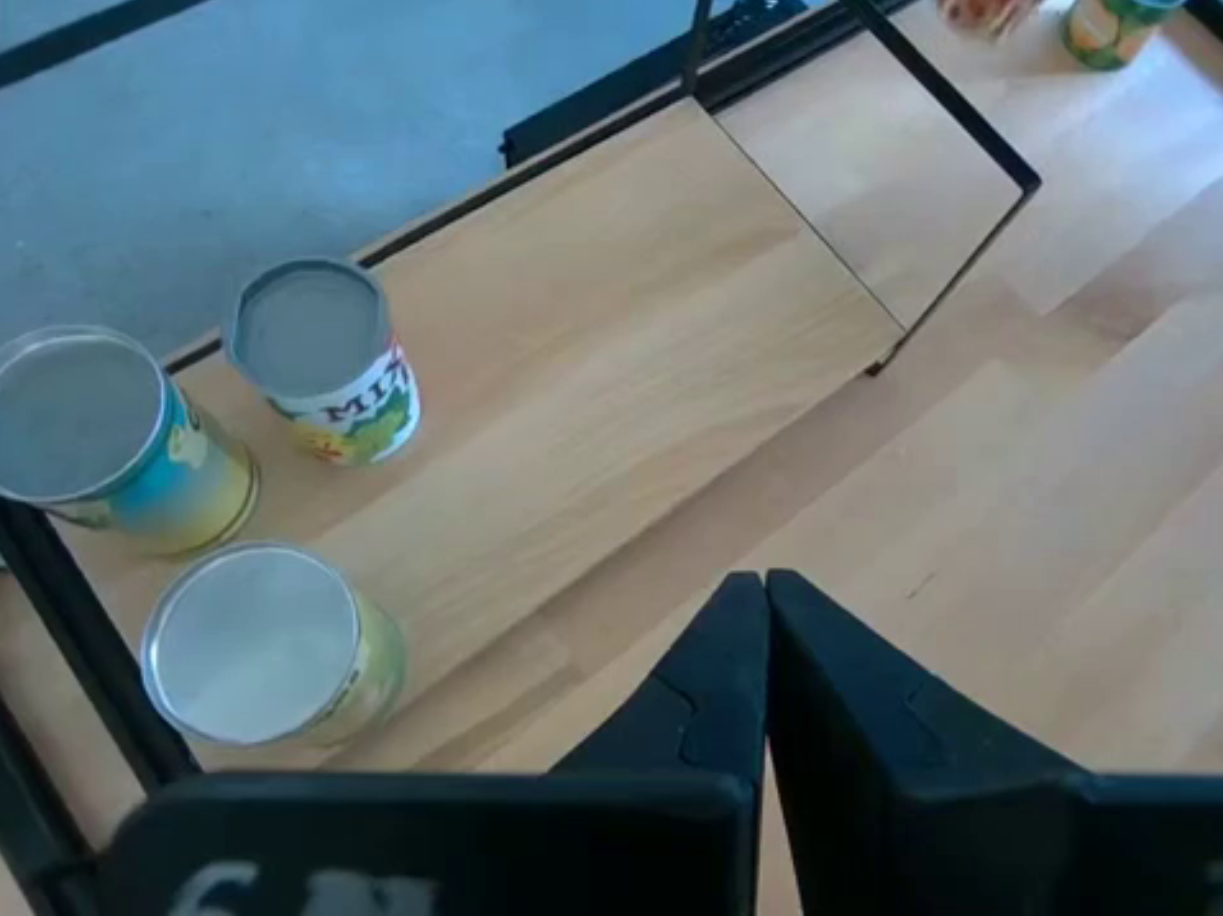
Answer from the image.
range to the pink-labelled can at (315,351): 32.9 centimeters
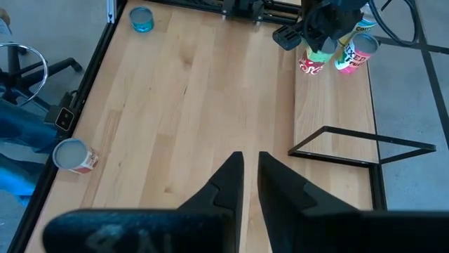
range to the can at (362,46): 54.1 centimeters
